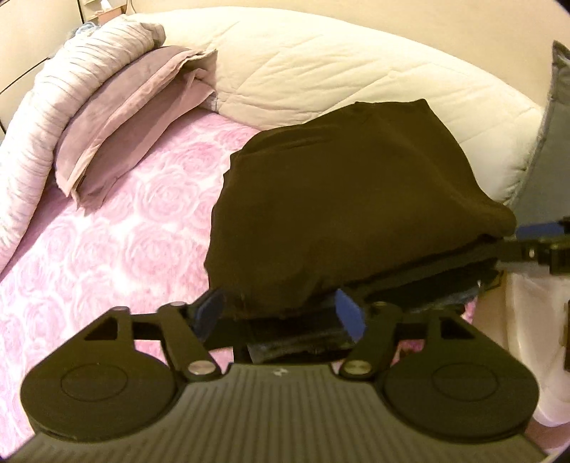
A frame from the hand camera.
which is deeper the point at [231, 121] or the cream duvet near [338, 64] The point at [231, 121].
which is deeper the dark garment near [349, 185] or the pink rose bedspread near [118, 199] The pink rose bedspread.
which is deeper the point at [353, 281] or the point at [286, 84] The point at [286, 84].
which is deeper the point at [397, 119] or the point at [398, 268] The point at [397, 119].
